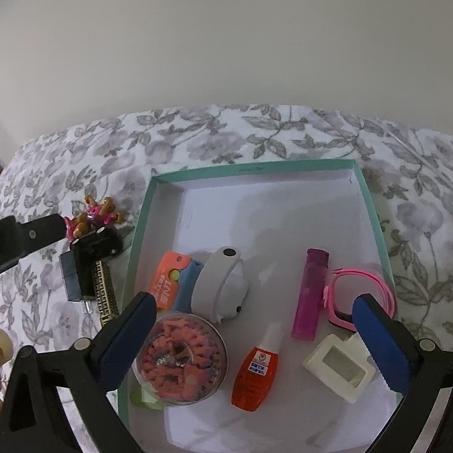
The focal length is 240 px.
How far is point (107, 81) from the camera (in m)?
0.351
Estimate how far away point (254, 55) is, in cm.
29.4
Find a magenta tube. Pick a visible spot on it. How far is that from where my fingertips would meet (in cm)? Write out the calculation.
Where the fingertips would meet: pixel (254, 289), depth ≈ 12.9 cm
Magenta tube: pixel (310, 293), depth ≈ 18.6 cm
Ahead = object depth - fingertip depth = 18.6 - 12.9 = 5.7 cm
Right of the fingertips ≈ 4.6 cm
Down from the fingertips ≈ 2.1 cm
Straight-line distance = sqrt(ahead^2 + right^2 + down^2) = sqrt(5.7^2 + 4.6^2 + 2.1^2) = 7.6 cm
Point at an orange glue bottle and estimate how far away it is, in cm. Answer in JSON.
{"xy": [258, 371], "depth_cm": 15.0}
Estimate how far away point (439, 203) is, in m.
0.227
